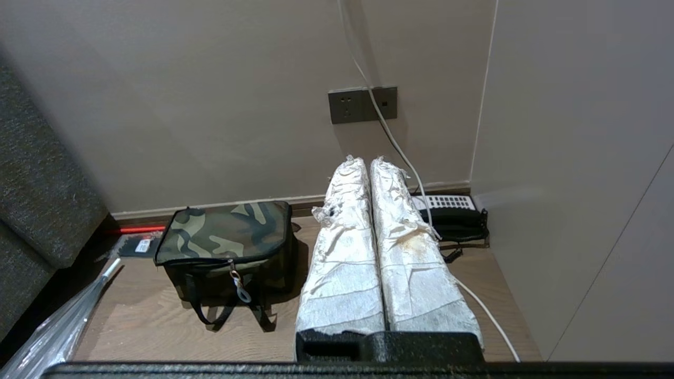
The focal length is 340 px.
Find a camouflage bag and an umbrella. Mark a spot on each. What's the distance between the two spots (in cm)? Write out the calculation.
Camouflage bag: pixel (225, 254), depth ≈ 79.2 cm
Umbrella: pixel (48, 349), depth ≈ 79.4 cm
Offset in the image plane ≈ 47.5 cm
Depth offset = 79.4 - 79.2 = 0.2 cm
Straight-line distance = √(offset in the image plane² + depth offset²) = √(47.5² + 0.2²) = 47.5 cm
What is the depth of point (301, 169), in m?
1.012
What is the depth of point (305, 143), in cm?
95.6
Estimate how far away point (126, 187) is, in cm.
104.3
